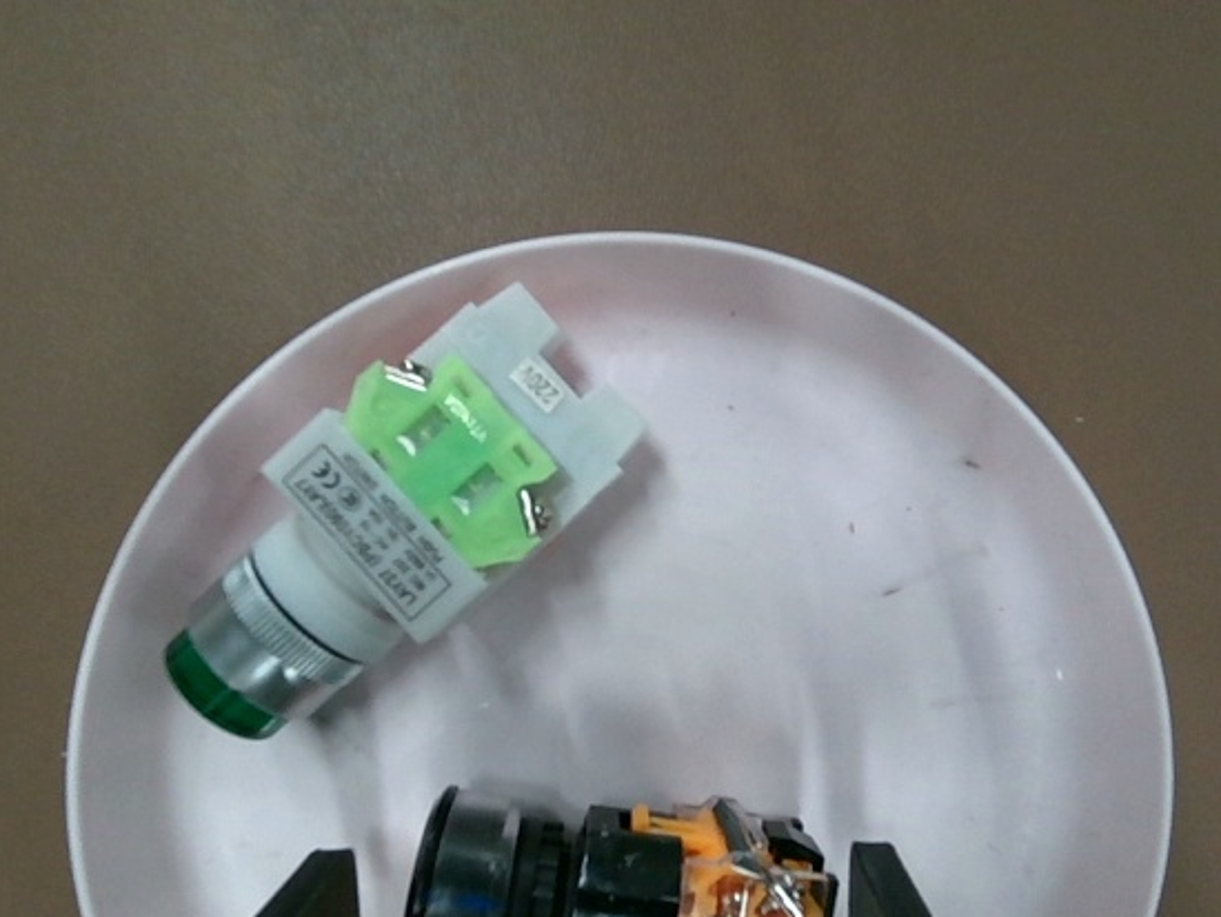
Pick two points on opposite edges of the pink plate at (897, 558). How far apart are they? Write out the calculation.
Actual size ≈ 18.1 cm
Opposite edges: (75, 690), (1141, 599)
Apparent size = √((1141 - 75)² + (690 - 599)²) = 1070 px
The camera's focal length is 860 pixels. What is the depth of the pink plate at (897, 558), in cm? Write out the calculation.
Depth = focal length · actual size / apparent size = 860 · 18.1 / 1070 = 14.5 cm
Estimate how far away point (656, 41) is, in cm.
16.1
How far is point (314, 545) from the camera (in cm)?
13.2
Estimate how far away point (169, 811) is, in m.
0.154
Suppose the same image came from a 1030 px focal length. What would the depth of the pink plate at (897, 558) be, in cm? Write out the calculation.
Depth = focal length · actual size / apparent size = 1030 · 18.1 / 1070 = 17.4 cm
